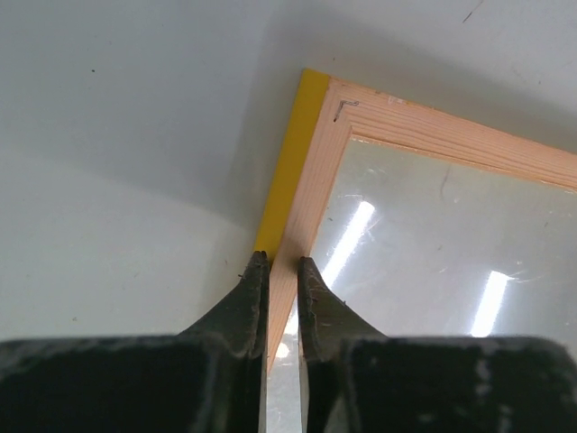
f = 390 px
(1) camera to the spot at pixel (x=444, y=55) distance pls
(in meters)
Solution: Around 0.156 meters
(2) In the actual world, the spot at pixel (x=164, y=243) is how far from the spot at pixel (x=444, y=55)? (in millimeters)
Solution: Around 133 millimeters
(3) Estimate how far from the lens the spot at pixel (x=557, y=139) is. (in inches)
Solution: Around 8.1 inches
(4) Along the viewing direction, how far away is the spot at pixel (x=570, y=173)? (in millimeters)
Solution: Around 199 millimeters
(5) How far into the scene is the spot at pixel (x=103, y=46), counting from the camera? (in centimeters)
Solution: Around 11.2 centimeters
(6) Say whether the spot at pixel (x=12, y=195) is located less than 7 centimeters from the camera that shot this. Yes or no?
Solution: No
